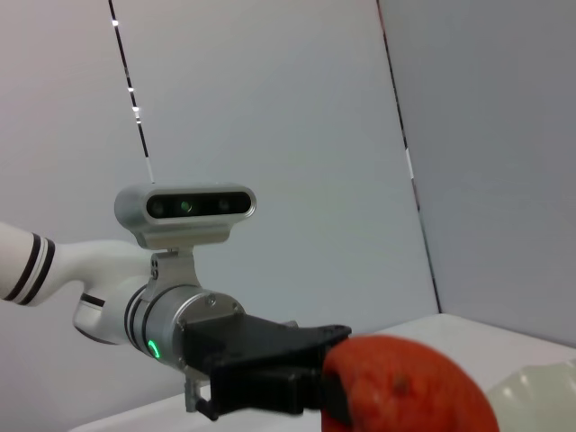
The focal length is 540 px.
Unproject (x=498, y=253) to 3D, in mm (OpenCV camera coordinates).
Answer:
(271, 48, 729)

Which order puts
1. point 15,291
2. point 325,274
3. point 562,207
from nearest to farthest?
point 15,291 < point 562,207 < point 325,274

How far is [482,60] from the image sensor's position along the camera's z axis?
0.67 m

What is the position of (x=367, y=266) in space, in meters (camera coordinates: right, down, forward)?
(0.117, 0.079, 0.863)

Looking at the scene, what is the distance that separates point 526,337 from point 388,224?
0.859 ft

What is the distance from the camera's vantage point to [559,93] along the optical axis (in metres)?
0.58

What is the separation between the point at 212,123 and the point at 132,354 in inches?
13.76

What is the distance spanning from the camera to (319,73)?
0.83 meters

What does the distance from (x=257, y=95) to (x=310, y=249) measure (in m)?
0.25

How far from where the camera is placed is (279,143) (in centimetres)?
82.2

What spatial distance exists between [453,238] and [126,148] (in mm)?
492

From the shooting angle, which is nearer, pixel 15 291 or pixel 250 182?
pixel 15 291

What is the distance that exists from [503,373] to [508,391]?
181mm

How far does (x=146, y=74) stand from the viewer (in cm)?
77.2

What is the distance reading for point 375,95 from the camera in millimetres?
859

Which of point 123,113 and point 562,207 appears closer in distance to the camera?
point 562,207

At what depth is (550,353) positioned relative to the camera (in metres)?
0.64

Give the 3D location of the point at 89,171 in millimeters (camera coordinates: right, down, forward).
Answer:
(-282, -63, 755)

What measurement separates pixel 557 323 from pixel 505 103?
0.887 ft

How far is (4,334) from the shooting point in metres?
0.73

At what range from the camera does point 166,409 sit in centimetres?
73.6

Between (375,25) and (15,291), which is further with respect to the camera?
(375,25)

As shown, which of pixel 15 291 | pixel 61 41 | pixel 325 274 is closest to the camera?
pixel 15 291
